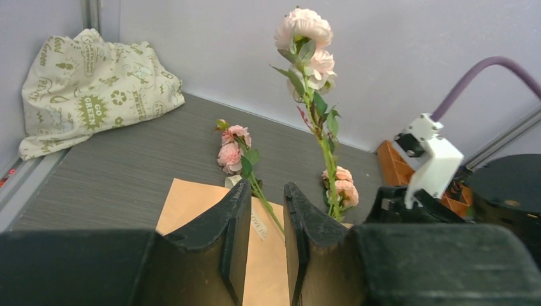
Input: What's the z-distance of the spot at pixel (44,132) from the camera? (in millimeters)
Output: 506
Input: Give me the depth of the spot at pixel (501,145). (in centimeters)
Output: 86.6
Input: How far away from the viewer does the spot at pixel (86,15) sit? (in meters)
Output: 0.597
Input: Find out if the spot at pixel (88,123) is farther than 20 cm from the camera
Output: yes
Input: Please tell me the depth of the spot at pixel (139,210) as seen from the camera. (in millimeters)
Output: 483
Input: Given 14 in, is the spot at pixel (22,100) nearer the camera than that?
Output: no
